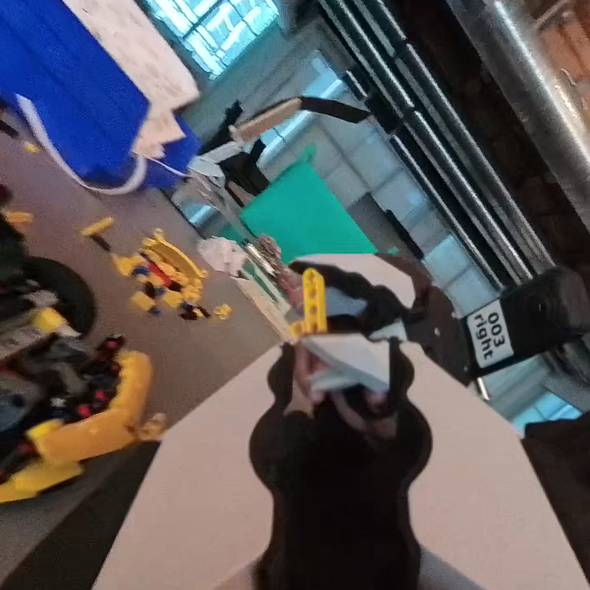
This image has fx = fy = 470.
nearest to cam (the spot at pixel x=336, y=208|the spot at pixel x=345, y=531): The spot at pixel x=345, y=531
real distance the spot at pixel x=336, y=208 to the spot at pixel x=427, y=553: 143.6 cm
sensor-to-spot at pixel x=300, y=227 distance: 148.2 cm
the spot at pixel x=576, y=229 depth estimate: 484.5 cm
